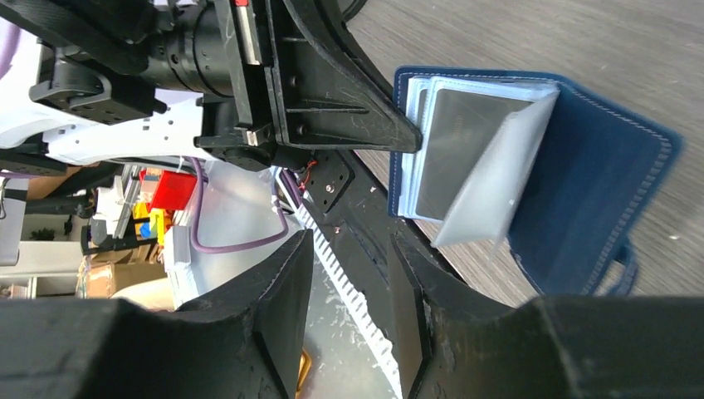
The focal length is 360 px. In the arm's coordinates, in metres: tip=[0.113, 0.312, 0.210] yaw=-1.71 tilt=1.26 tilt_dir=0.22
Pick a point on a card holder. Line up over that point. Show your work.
Card holder: pixel (607, 154)
Going straight down, the gripper lands at: (531, 260)
Gap right in the image ≈ 0.081 m
Gap up in the image ≈ 0.035 m
Image right, in the arm's axes = (cos(yaw), sin(yaw)) = (cos(-1.71), sin(-1.71)) = (-0.139, -0.990)
Image up, in the arm's axes = (-sin(yaw), cos(yaw)) = (0.990, -0.139)
Move = gap right * image right + gap up * image up = 0.081 * (-0.139, -0.990) + 0.035 * (0.990, -0.139) = (0.023, -0.085) m
Goal = tip + move = (0.113, 0.312) + (0.023, -0.085) = (0.136, 0.227) m
Distance to move = sqrt(0.023^2 + (-0.085)^2) = 0.088 m
Lined up before the move (within 0.02 m)? 0.088 >= 0.02, so no
